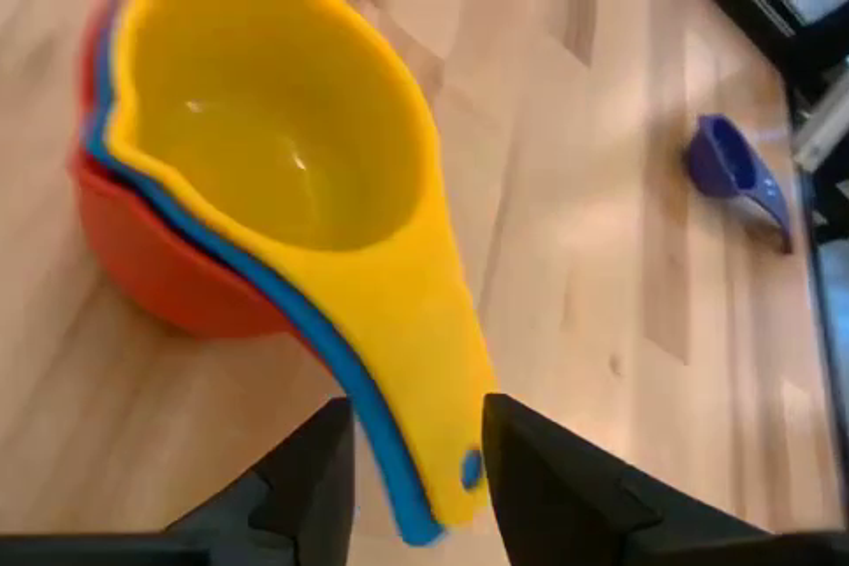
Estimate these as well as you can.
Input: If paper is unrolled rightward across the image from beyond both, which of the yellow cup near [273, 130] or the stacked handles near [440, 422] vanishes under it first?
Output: the yellow cup
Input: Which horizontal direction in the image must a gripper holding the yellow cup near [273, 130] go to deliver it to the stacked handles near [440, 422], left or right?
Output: right
